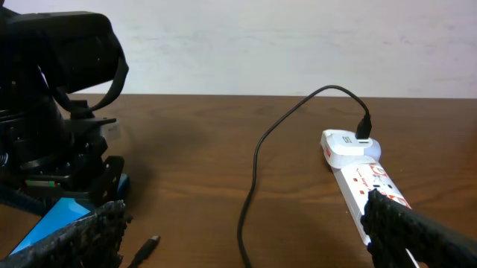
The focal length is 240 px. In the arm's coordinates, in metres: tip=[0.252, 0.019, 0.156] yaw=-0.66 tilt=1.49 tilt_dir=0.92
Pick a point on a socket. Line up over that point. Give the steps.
Socket: at (358, 171)
Spot straight below the gripper: below the picture
Offset right in the picture ≈ 0.152 m
Offset up in the picture ≈ 0.181 m
Picture right, in the arm's axes = (cos(yaw), sin(yaw)) = (cos(-0.66), sin(-0.66)) = (0.790, -0.613)
Picture up, in the arm's axes = (-sin(yaw), cos(yaw)) = (0.613, 0.790)
Move = offset right × picture right + offset up × picture up = 0.152 × (0.790, -0.613) + 0.181 × (0.613, 0.790) = (0.231, 0.050) m
Goal = tip + move = (0.252, 0.019) + (0.231, 0.050) = (0.483, 0.069) m
Distance to move = √(0.231² + 0.050²) = 0.236 m
Lined up already (within 0.02 m)? 0.236 ≥ 0.02, so no
